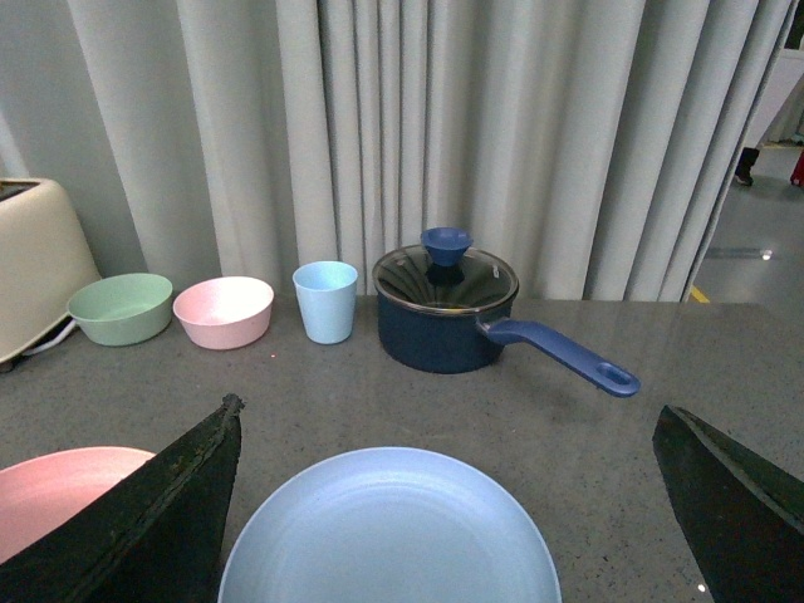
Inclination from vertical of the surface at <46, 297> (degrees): 3
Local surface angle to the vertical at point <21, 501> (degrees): 54
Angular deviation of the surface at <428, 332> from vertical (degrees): 7
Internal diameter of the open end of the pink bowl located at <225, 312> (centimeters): 10.5
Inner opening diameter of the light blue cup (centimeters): 7.9
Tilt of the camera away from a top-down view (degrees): 62
